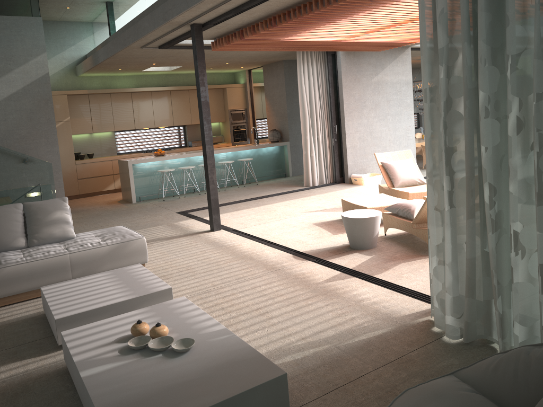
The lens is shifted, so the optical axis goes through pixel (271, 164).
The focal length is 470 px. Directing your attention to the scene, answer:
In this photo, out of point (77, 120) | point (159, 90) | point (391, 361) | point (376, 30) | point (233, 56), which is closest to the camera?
point (391, 361)

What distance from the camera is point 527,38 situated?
2.62m

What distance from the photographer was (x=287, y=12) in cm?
595

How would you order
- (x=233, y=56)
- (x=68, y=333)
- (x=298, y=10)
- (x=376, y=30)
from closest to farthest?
(x=68, y=333)
(x=298, y=10)
(x=376, y=30)
(x=233, y=56)

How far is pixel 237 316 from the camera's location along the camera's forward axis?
12.5ft

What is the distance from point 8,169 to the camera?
747cm

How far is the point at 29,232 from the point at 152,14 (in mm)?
3402

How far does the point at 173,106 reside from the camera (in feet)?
41.4

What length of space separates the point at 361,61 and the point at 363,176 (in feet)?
8.33

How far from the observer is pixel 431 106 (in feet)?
10.2

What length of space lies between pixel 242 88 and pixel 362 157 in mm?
4653

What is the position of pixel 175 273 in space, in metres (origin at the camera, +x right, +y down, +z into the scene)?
(-1.03, 1.17, 5.04)

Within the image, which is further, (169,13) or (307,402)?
(169,13)

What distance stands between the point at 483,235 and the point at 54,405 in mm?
2831

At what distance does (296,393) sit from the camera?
8.85 feet

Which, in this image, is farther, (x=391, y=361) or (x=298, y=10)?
(x=298, y=10)

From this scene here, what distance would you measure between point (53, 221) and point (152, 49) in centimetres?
420

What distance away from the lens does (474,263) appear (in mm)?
2982

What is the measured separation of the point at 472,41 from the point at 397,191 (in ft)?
15.8

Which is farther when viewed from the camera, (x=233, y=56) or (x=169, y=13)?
(x=233, y=56)

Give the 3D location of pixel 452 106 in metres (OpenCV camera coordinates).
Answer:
(1.19, -0.38, 3.08)

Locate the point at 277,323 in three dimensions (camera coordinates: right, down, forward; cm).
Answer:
(4, 123, 363)

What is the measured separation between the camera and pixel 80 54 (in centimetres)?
1169
